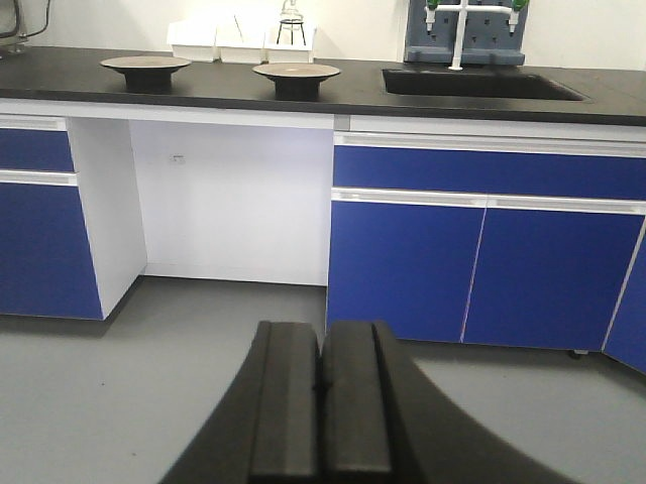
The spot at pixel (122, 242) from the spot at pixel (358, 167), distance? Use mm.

~843mm

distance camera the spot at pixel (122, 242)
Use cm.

~161.6cm

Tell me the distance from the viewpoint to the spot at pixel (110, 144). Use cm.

~149.1cm

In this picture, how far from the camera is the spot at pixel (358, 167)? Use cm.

~124.8cm

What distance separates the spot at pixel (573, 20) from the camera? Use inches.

~68.3in

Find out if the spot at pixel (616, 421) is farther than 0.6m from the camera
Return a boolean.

True

